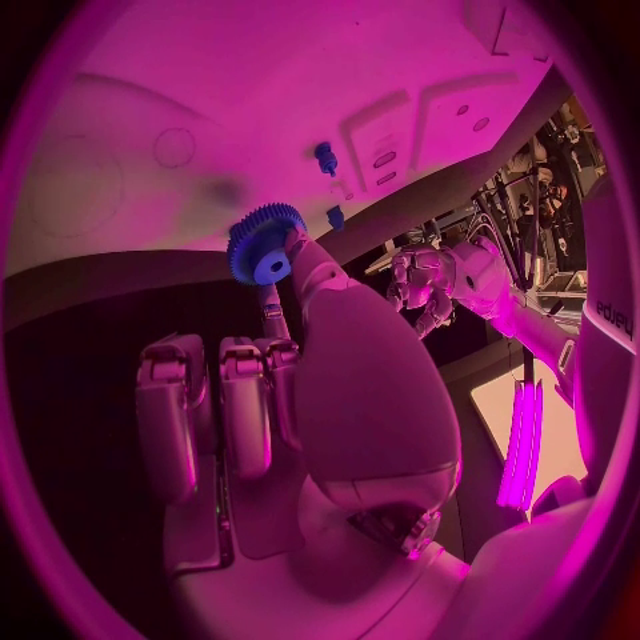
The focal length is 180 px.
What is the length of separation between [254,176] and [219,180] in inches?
1.03

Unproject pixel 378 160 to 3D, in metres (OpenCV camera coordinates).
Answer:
(0.059, -0.121, 0.139)

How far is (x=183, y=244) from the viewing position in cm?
13.7

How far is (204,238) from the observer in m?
0.15

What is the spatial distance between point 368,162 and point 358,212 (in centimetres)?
13.0

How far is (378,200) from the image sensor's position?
0.25 metres

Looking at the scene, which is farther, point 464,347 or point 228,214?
point 464,347

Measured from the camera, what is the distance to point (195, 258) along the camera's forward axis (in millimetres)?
175

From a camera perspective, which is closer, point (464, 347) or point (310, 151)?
point (310, 151)

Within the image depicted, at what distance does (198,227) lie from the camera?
0.425 ft

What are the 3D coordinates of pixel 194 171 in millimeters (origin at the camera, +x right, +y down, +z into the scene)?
(-74, -73, 80)

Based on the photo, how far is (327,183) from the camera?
0.16 m

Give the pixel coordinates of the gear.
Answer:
[263, 243]

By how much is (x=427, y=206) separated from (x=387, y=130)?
35.6 cm

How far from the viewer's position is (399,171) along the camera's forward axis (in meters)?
0.17

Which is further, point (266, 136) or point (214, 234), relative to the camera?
point (214, 234)

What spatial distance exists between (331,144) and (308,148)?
0.02m

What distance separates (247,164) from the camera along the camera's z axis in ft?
0.33
